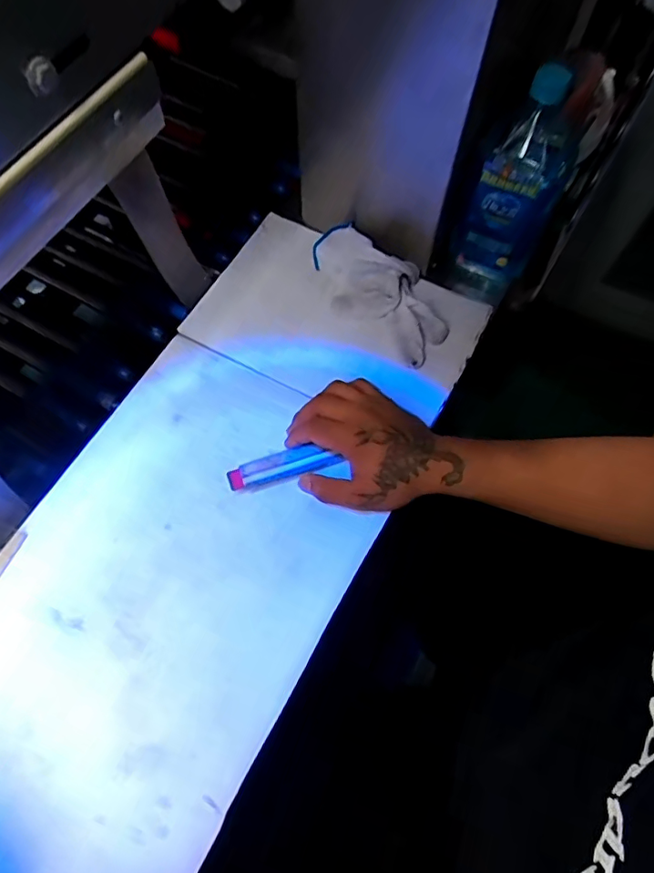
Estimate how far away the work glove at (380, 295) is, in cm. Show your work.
Edge pixels: (316, 239), (445, 340)
Actual size ~ 18.1 cm
Size in pixels = sqrt((445 - 316)**2 + (340 - 239)**2) = 164 px
Focal length ~ 530 px
Distance from the camera = focal length * actual size / size in pixels = 530 * 18.1 / 164 = 58.5 cm
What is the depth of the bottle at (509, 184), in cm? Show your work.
Edge pixels: (571, 69), (462, 294)
Actual size ~ 25.3 cm
Size in pixels = sqrt((571 - 462)**2 + (294 - 69)**2) = 250 px
Distance from the camera = focal length * actual size / size in pixels = 530 * 25.3 / 250 = 53.6 cm
